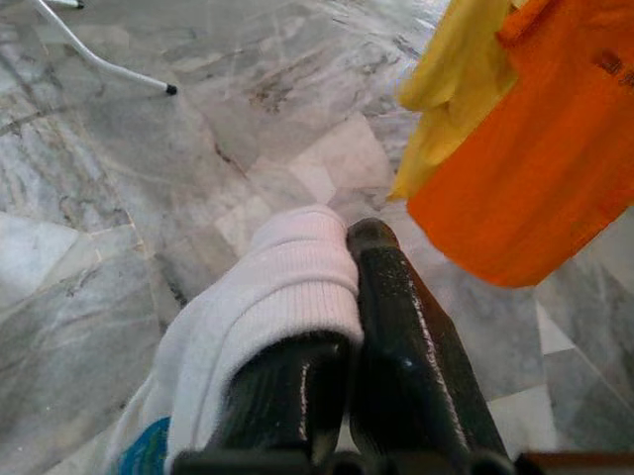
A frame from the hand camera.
Estimate the distance that separates point (594,384) and point (32,258). [cm] A rough figure will do.
Answer: Estimated: 129 cm.
How far is point (52,256) from me, looking through this camera, in cm? A rough figure will do.
Answer: Around 86 cm.
Depth-wise, point (32,258) or point (346,196): which comes first?
Answer: Pretty sure it's point (32,258).
Need depth of point (466,317) from the camera. [cm] A rough figure will do.
Answer: Depth: 97 cm.
